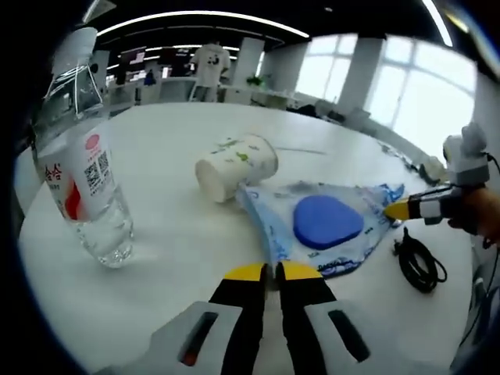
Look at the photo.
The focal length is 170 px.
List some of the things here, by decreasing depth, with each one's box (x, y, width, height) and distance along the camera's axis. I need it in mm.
green potted plant: [246, 75, 17, 12], 2927 mm
blue rounded object: [294, 195, 70, 55], 178 mm
white paper cup: [195, 134, 83, 68], 175 mm

